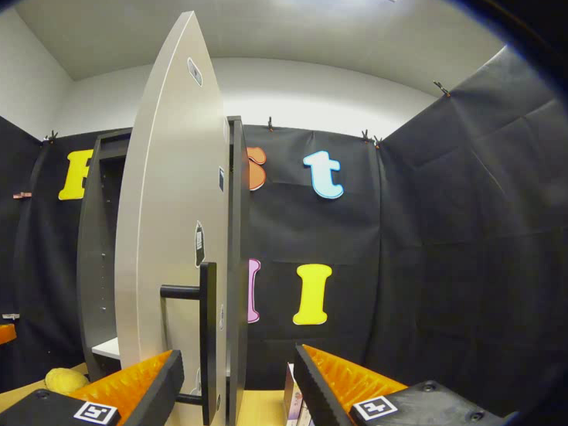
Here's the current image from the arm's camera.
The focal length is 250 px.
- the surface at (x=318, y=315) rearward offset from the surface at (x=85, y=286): 56 cm.
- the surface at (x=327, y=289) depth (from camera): 98 cm.
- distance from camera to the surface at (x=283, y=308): 92 cm.
